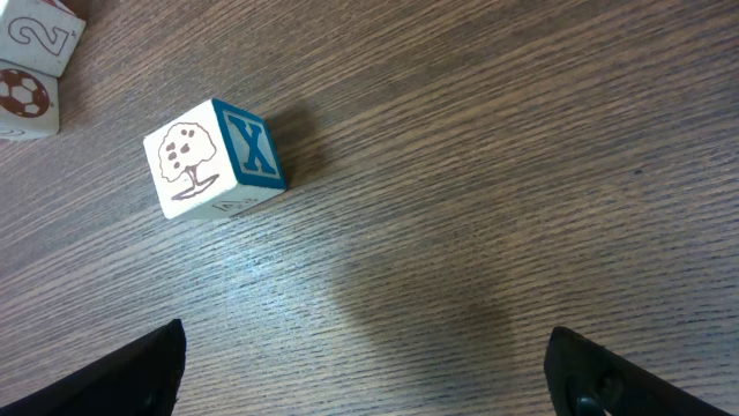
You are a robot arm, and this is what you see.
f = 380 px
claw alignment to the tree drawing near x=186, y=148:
left by 0.057 m / up by 0.039 m
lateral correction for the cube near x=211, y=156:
left
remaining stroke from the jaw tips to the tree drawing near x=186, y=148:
0.043 m
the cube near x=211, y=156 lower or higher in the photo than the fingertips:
higher
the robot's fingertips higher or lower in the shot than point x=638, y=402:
higher
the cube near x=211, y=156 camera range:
0.115 m
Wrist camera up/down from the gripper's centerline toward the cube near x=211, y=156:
up
